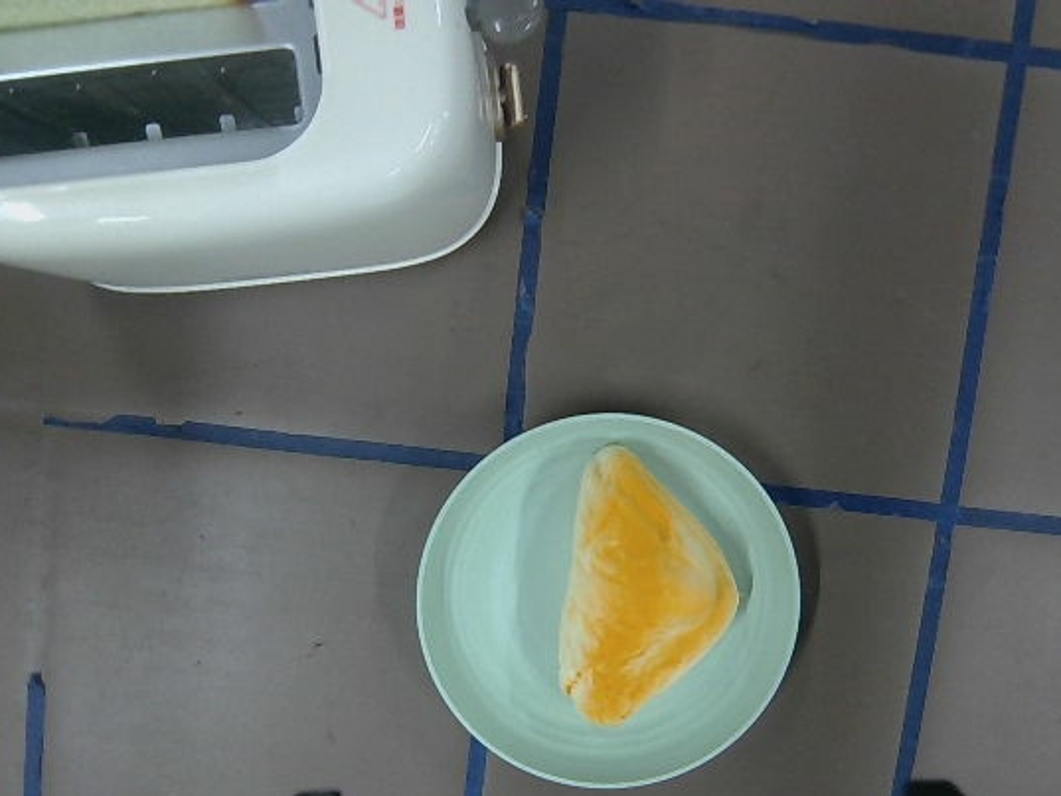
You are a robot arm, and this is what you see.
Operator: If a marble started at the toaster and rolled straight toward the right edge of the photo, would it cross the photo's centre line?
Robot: yes
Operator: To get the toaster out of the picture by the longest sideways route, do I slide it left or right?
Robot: right
